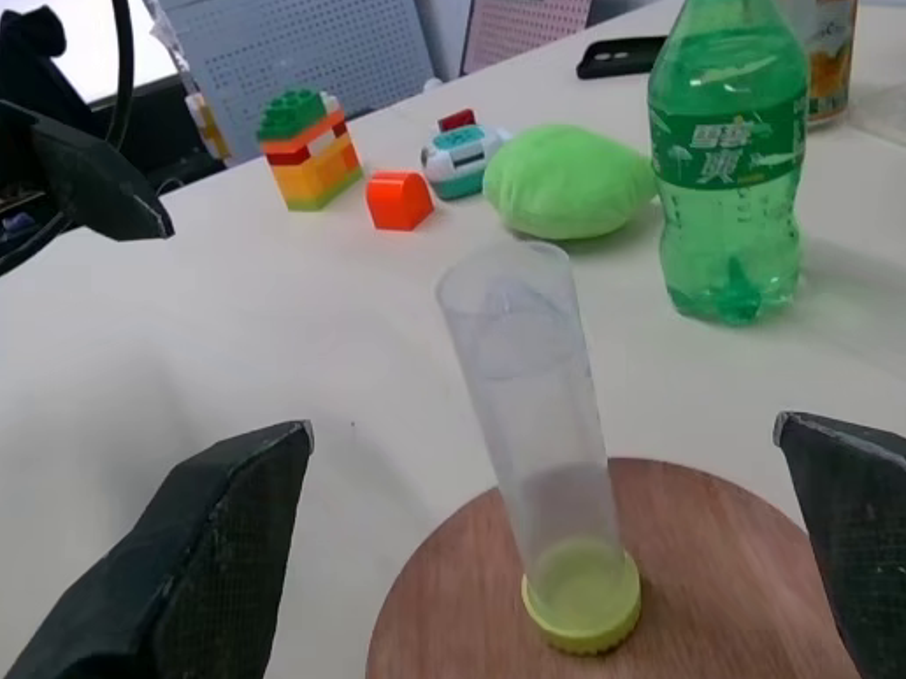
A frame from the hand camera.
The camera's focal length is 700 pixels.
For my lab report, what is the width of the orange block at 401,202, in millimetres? That'd be about 48 millimetres.
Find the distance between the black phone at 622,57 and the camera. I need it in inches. It's 27.1 inches away.
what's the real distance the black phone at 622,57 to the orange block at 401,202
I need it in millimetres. Around 335 millimetres, point to point.
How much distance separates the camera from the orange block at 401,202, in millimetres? The orange block at 401,202 sits about 499 millimetres away.
